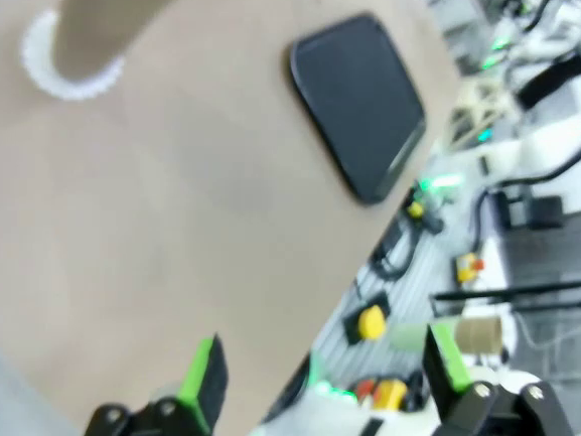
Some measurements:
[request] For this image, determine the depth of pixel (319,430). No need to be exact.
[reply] Pixel (319,430) sits about 48 centimetres away.
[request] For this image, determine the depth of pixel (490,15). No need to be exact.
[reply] Pixel (490,15) sits about 172 centimetres away.
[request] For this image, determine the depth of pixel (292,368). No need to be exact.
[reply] Pixel (292,368) sits about 39 centimetres away.
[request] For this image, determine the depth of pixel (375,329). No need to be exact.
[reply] Pixel (375,329) sits about 70 centimetres away.
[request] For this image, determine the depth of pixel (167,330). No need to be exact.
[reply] Pixel (167,330) sits about 30 centimetres away.
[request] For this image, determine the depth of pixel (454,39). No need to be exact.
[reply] Pixel (454,39) sits about 218 centimetres away.
